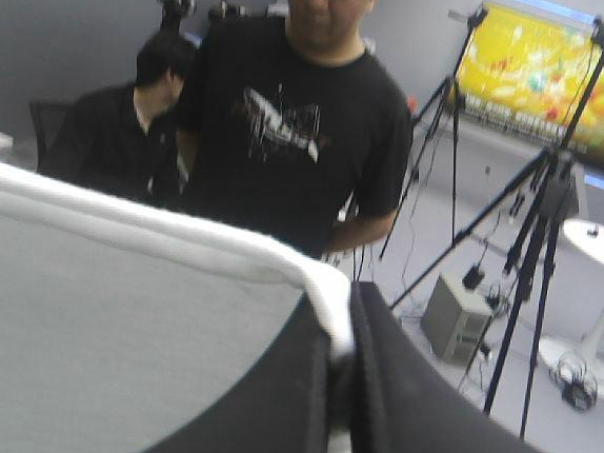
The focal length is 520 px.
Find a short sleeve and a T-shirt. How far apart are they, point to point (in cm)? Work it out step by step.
Short sleeve: at (380, 186), depth ≈ 96.9 cm
T-shirt: at (300, 134), depth ≈ 89.2 cm
Difference across the image ≈ 17.1 cm
Depth difference = 96.9 - 89.2 = 7.7 cm
Total distance = sqrt(difference across the image^2 + depth difference^2) = sqrt(17.1^2 + 7.7^2) = 18.8 cm
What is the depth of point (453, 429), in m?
0.065
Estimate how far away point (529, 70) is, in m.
5.191
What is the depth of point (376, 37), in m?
5.208
